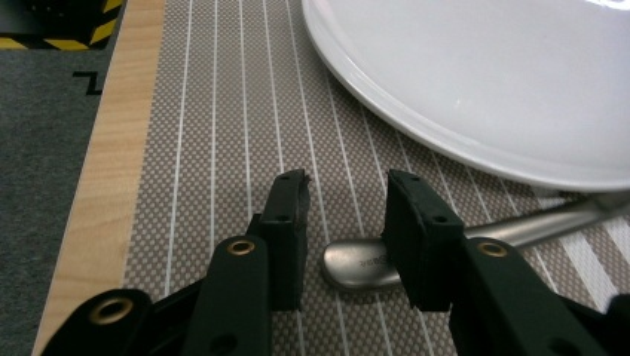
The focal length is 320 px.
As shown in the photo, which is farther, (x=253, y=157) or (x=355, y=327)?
(x=253, y=157)

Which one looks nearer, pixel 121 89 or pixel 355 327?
pixel 355 327

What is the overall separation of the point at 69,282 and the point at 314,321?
7.5cm

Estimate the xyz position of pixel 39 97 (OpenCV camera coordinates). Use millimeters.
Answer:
(-770, -229, 891)

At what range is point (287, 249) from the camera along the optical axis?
73 millimetres

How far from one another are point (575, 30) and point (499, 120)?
10.3 centimetres

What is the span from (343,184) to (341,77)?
4.3cm

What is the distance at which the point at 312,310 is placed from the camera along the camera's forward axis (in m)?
0.101

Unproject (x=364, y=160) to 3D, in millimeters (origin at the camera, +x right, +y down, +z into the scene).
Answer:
(20, -7, 131)

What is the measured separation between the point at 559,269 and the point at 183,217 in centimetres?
13.6

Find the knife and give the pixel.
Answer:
(372, 263)

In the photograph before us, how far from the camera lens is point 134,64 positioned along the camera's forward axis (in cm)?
14.5

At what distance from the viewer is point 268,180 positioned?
0.401 feet

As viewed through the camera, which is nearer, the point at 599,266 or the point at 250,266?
the point at 250,266

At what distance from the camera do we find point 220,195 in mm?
117

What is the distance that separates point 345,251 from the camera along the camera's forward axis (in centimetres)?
9.7

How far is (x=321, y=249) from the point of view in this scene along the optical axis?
0.355ft

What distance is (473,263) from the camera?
2.54 inches
